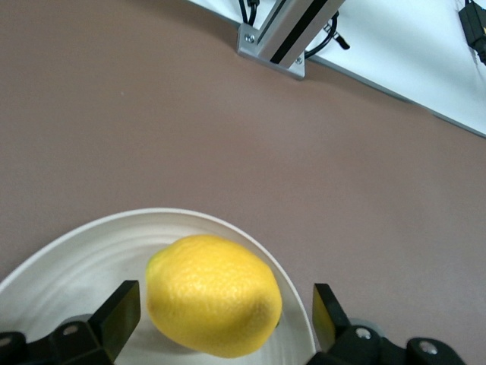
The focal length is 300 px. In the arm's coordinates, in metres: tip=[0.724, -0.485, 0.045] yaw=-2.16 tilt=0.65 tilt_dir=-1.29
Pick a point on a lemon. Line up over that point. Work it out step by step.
Lemon: at (215, 298)
Spot straight below the gripper: (226, 297)
Error right in the picture ≈ -0.013 m
Error up in the picture ≈ -0.002 m
Picture right, in the arm's axes = (cos(yaw), sin(yaw)) = (cos(-2.16), sin(-2.16)) = (-0.556, -0.831)
Picture up, in the arm's axes = (-sin(yaw), cos(yaw)) = (0.831, -0.556)
Move = error right * picture right + error up * picture up = -0.013 * (-0.556, -0.831) + (-0.002) * (0.831, -0.556) = (0.006, 0.012) m
New position = tip + move = (0.724, -0.485) + (0.006, 0.012) = (0.730, -0.473) m
Distance to move = sqrt(0.006^2 + 0.012^2) = 0.013 m
Lined up to begin with (within 0.02 m)? 0.013 < 0.02, so yes
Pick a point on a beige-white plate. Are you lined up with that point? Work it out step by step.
Beige-white plate: at (68, 279)
Spot straight below the gripper: (226, 297)
Error right in the picture ≈ -0.082 m
Error up in the picture ≈ 0.010 m
Picture right, in the arm's axes = (cos(yaw), sin(yaw)) = (cos(-2.16), sin(-2.16)) = (-0.556, -0.831)
Picture up, in the arm's axes = (-sin(yaw), cos(yaw)) = (0.831, -0.556)
Move = error right * picture right + error up * picture up = -0.082 * (-0.556, -0.831) + 0.010 * (0.831, -0.556) = (0.054, 0.063) m
New position = tip + move = (0.724, -0.485) + (0.054, 0.063) = (0.778, -0.422) m
Distance to move = sqrt(0.054^2 + 0.063^2) = 0.083 m
Lined up (within 0.02 m)? 0.083 >= 0.02, so no
